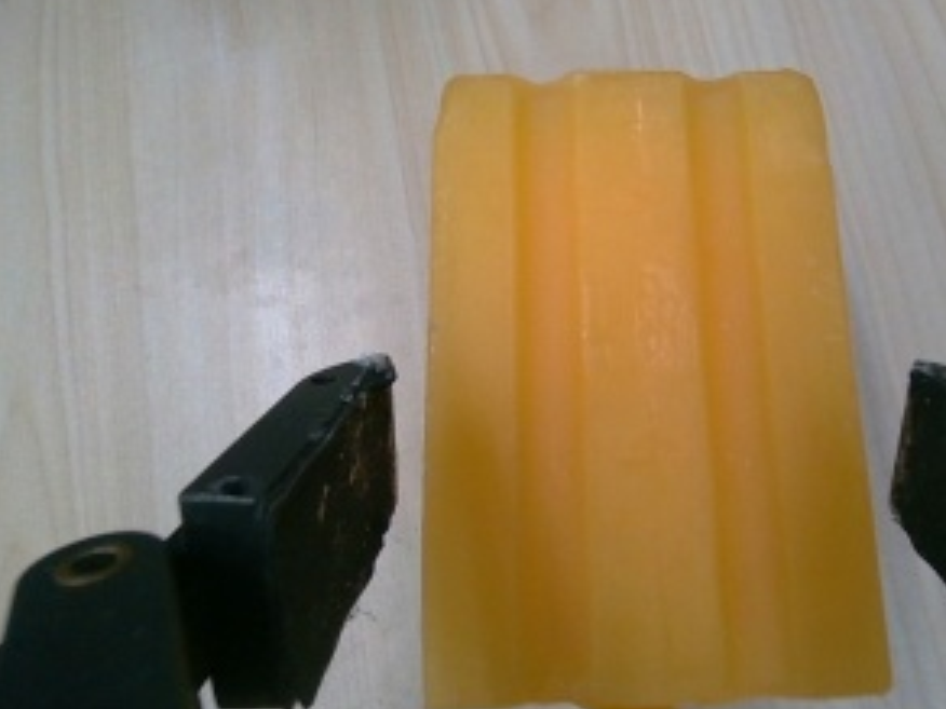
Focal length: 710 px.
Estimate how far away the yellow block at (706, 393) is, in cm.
11.4
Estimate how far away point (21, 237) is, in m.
0.210
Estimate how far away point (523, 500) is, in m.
0.110
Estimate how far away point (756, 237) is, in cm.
12.0
